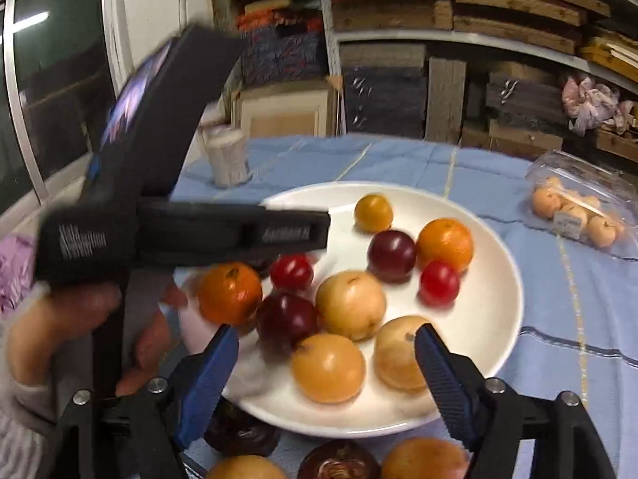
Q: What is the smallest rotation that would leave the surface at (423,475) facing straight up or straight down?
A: 12°
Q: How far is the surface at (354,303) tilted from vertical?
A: 57°
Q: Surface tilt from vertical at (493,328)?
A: 41°
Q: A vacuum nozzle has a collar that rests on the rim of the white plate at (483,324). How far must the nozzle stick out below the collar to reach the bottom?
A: 3.2 centimetres
